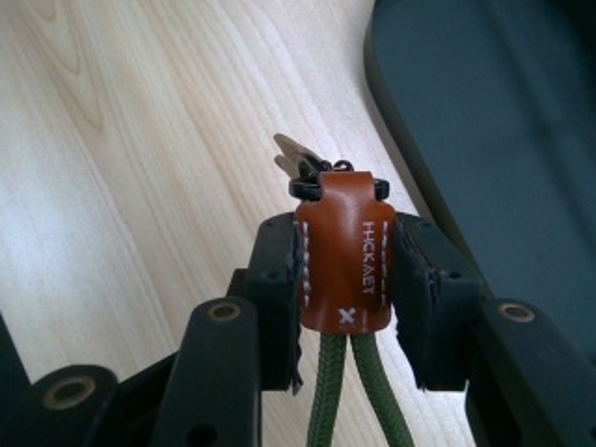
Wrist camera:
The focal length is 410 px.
distance camera to the brown leather key fob: 81 millimeters
tray pixel: (552, 187)
range to pixel (166, 211): 254 millimeters
pixel (183, 291) depth estimate: 251 millimeters
